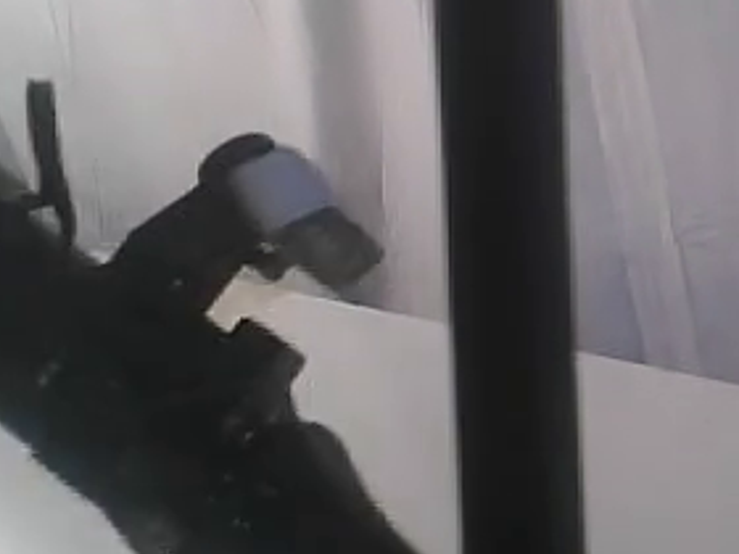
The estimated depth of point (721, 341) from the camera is 39.5 in.
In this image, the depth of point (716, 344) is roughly 39.7 in.
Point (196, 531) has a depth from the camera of 17.1 in.
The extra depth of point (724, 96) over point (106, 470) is 19.2 in.
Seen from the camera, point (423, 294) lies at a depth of 53.6 in.
